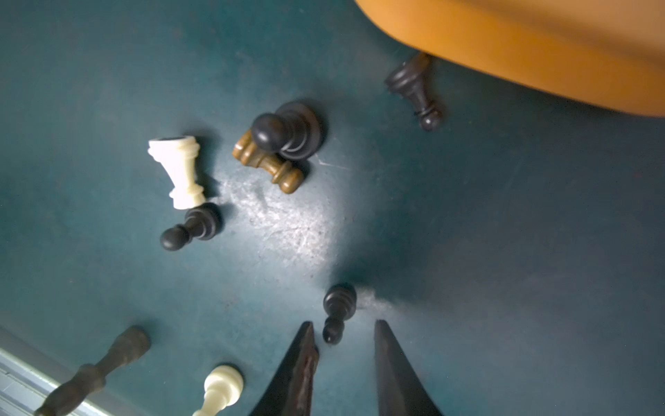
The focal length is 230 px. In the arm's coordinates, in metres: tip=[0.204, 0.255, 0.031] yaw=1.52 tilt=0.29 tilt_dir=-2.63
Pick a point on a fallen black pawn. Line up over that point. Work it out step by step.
Fallen black pawn: pixel (338, 309)
Spot straight below the gripper: (338, 330)
Gap right in the image ≈ -0.001 m
Gap up in the image ≈ 0.003 m
Image right, in the arm's axes = (cos(yaw), sin(yaw)) = (cos(1.52), sin(1.52)) = (0.051, 0.999)
Image up, in the arm's axes = (-sin(yaw), cos(yaw)) = (-0.999, 0.051)
Move = gap right · image right + gap up · image up = -0.001 · (0.051, 0.999) + 0.003 · (-0.999, 0.051) = (-0.003, -0.001) m
Target = tip + move = (0.204, 0.255) + (-0.003, -0.001) = (0.201, 0.254) m
Distance to move = √((-0.003)² + (-0.001)²) = 0.003 m
Lined up to begin with (within 0.02 m)? 0.003 < 0.02, so yes
